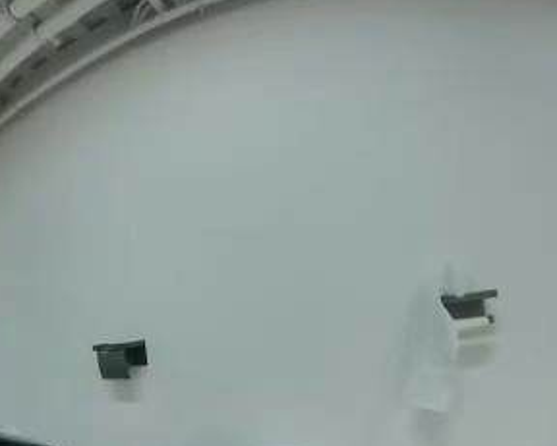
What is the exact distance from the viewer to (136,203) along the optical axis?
3.581ft

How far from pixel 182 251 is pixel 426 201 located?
83.0cm

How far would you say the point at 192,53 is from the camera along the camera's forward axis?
129.6 cm

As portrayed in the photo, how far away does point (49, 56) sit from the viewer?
156.9 cm

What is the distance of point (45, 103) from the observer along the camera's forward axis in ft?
4.626

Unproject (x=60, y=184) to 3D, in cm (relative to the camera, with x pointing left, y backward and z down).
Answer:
(101.4, -119.1, -25.4)

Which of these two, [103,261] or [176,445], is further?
[103,261]

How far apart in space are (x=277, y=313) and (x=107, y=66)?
1.516 meters

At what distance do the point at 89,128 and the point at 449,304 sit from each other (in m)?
1.597

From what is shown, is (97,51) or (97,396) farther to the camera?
(97,51)

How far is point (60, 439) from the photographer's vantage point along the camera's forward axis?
80.8 cm

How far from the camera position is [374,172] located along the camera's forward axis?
40.48 inches

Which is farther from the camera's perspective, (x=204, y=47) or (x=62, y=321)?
(x=204, y=47)

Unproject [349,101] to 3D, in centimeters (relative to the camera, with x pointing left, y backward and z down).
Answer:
(-26.3, -111.8, -43.9)

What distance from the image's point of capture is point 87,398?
0.865 metres

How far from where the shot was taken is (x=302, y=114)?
1.121 metres

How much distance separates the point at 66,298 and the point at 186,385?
0.681m

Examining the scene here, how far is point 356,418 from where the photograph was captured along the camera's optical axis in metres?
0.797

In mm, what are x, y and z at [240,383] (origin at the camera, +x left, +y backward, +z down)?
(100, -856, 516)

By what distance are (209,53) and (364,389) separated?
4.724ft

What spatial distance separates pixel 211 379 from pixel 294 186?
713mm
